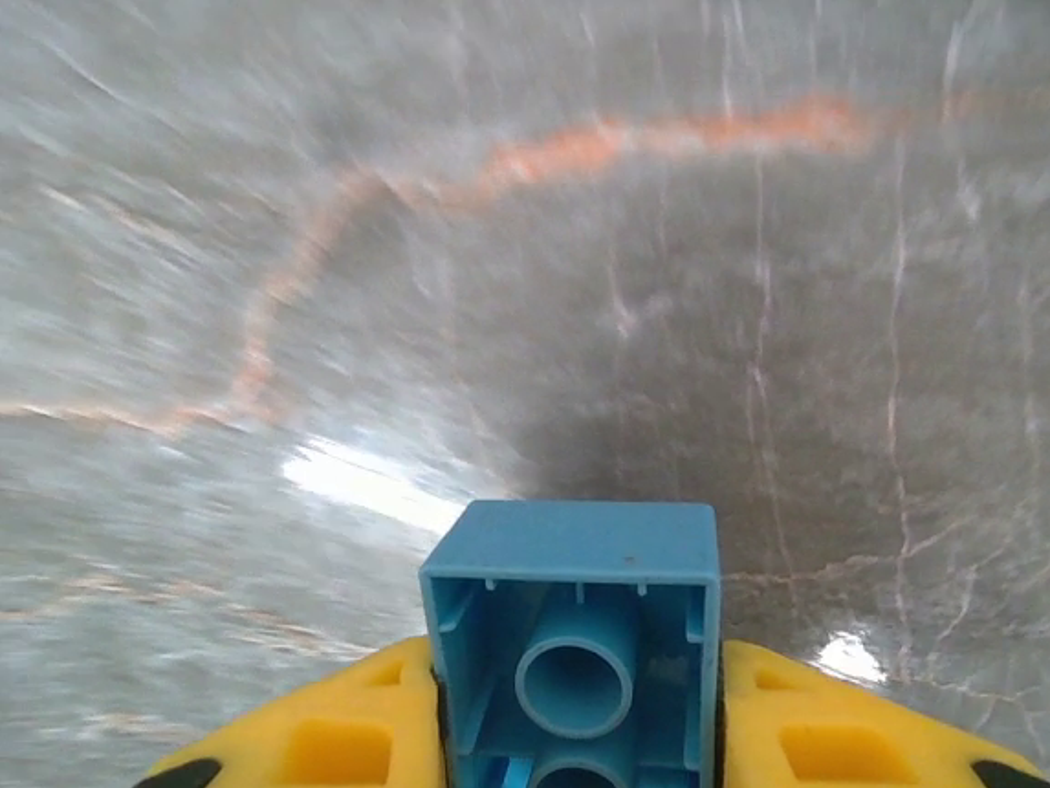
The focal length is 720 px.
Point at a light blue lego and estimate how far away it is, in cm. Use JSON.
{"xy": [574, 611], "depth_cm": 8.1}
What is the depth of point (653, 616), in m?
0.086
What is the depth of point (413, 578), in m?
0.121
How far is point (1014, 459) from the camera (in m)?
0.102
